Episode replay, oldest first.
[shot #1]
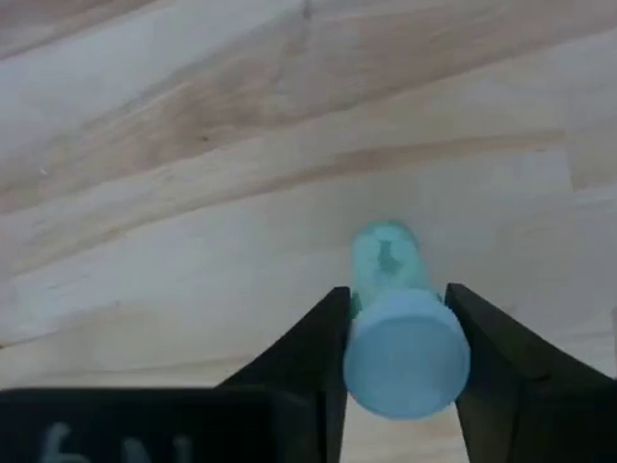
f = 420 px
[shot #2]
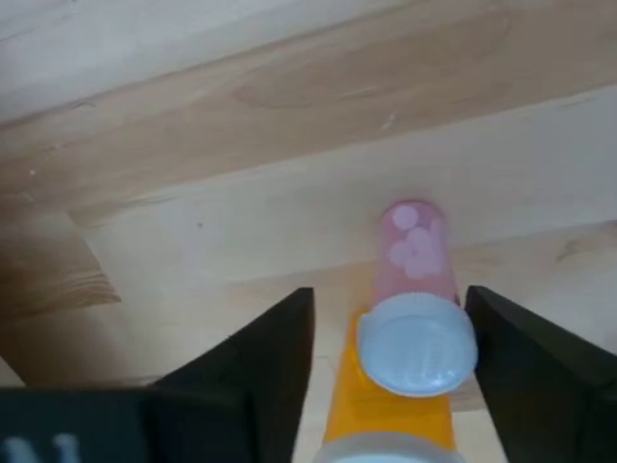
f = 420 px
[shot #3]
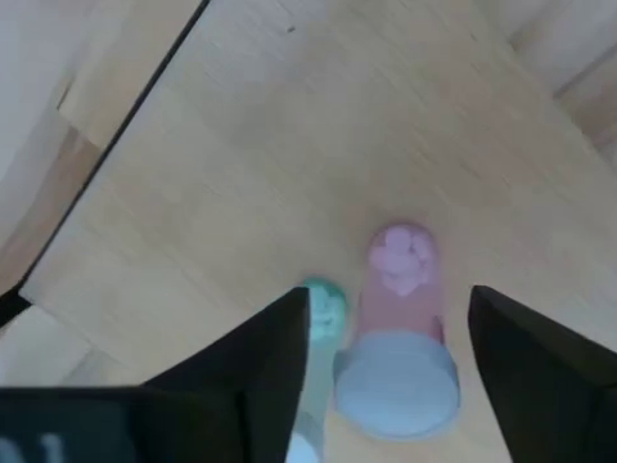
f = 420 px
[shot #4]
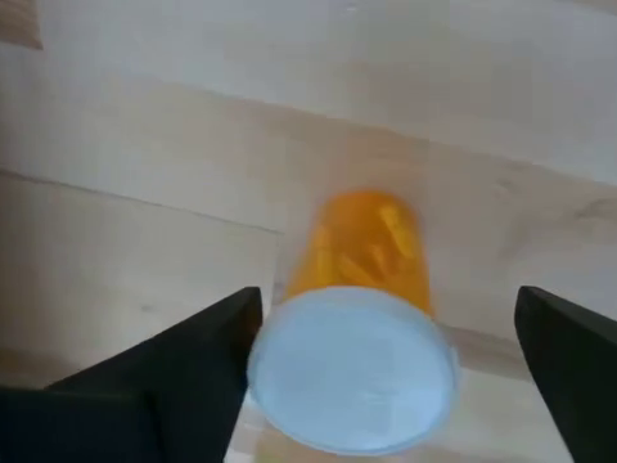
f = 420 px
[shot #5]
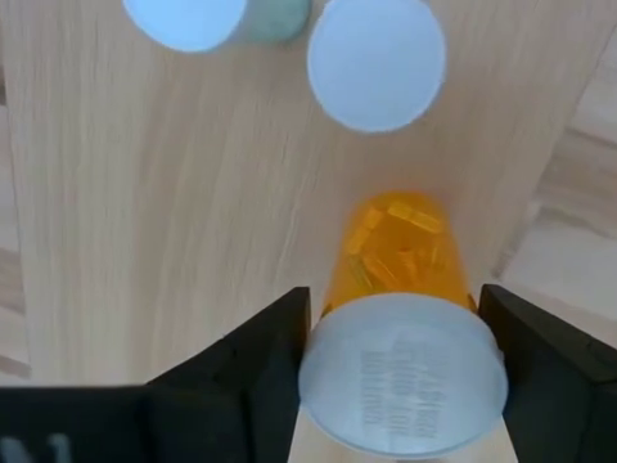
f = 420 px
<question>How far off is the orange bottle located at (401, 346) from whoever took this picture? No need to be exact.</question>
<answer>8cm</answer>
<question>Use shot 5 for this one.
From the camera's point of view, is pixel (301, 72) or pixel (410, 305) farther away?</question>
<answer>pixel (301, 72)</answer>
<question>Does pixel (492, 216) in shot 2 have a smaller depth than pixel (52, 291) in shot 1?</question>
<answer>yep</answer>
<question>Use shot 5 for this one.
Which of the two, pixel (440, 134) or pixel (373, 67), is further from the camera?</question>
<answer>pixel (440, 134)</answer>
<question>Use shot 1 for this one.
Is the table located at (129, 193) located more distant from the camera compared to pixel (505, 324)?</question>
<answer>yep</answer>
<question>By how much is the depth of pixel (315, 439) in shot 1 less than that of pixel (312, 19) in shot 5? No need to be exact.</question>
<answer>6cm</answer>
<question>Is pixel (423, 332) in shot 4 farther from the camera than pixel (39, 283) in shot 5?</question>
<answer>nope</answer>
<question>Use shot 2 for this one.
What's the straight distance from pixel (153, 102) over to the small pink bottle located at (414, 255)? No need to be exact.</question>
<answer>9cm</answer>
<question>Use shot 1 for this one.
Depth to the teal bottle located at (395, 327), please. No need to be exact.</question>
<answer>8cm</answer>
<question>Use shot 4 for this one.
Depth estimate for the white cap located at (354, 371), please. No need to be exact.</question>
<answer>8cm</answer>
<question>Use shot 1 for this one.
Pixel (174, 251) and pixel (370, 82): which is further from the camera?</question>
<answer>pixel (174, 251)</answer>
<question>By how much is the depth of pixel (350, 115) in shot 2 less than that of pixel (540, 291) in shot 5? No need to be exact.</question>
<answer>7cm</answer>
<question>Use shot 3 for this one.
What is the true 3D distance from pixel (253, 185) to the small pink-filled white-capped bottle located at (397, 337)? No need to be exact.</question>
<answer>8cm</answer>
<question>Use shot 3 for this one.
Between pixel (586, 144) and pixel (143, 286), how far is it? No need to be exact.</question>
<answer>17cm</answer>
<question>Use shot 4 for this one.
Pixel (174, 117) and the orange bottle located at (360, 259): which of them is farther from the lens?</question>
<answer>pixel (174, 117)</answer>
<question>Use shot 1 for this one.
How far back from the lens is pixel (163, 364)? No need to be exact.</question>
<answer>18cm</answer>
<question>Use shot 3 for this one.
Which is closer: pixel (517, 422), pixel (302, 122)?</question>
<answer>pixel (517, 422)</answer>
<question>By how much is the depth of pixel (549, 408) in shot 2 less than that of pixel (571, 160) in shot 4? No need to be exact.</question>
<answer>5cm</answer>
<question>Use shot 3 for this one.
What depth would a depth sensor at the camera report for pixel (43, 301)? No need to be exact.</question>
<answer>19cm</answer>
